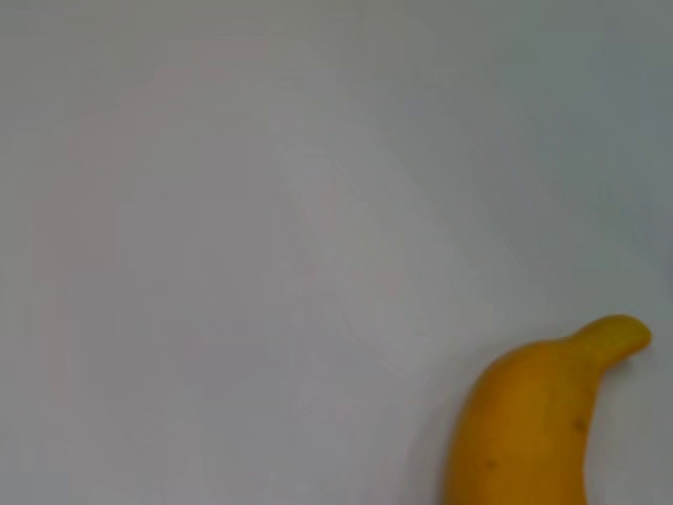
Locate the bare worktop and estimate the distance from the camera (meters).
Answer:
(263,231), 0.255 meters

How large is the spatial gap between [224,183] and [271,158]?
0.079 ft

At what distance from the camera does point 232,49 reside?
12.66 inches

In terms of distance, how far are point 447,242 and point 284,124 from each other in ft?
0.309

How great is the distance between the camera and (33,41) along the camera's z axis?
324 millimetres

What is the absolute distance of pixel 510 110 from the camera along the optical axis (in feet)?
0.971

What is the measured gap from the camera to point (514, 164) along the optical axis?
276 mm

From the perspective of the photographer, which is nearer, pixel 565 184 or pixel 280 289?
pixel 280 289

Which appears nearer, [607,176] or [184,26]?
[607,176]

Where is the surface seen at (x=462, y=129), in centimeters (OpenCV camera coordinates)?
(6.0, -5.6, 28.9)

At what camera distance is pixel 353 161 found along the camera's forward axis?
277mm

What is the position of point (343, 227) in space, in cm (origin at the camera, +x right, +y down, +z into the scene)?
(0.6, -1.1, 25.6)

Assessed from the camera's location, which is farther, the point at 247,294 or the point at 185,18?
the point at 185,18

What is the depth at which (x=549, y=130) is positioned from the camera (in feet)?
0.945

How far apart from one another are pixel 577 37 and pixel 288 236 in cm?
19.1

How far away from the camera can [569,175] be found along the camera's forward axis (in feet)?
0.894

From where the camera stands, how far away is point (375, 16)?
0.339 m

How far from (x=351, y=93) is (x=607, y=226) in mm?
128
